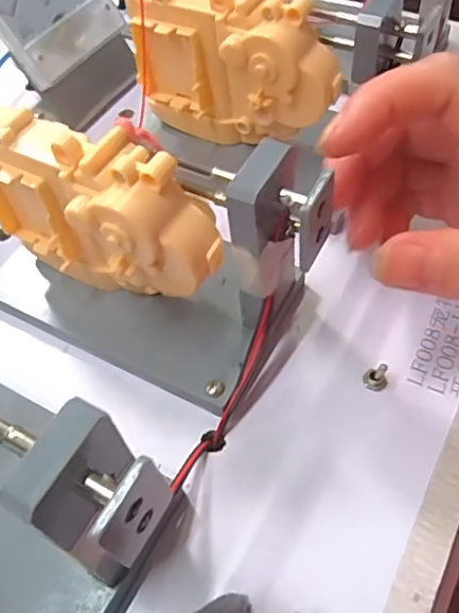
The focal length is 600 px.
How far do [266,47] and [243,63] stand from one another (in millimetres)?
13

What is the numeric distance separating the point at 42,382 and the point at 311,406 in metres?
0.105

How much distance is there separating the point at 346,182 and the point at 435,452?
9.9 cm

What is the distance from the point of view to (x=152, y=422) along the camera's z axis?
0.746ft

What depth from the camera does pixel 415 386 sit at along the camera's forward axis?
224 mm

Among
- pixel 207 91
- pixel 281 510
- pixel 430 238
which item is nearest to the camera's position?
pixel 430 238

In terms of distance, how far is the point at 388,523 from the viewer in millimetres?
198

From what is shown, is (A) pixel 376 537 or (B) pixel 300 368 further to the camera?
(B) pixel 300 368

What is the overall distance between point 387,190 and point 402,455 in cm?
9.6

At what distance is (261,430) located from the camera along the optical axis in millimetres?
216

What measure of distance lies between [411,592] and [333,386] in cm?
7.1

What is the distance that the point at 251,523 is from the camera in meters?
0.199

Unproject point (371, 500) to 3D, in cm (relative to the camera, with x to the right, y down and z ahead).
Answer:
(4.7, 6.4, 20.1)

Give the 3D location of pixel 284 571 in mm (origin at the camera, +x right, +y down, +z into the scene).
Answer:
(17, 82, 192)

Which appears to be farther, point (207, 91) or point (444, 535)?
point (207, 91)

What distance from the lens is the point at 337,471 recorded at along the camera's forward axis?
0.678 feet

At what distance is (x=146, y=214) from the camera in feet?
0.612

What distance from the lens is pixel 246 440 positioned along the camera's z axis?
215 mm

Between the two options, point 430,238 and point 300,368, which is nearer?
point 430,238

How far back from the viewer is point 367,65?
24.0 cm

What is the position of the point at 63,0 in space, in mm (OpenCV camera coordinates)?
(-86, -159, 305)

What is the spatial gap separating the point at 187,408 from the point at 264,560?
0.061 metres

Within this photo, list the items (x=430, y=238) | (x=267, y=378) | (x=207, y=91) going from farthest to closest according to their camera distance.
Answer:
(x=207, y=91), (x=267, y=378), (x=430, y=238)
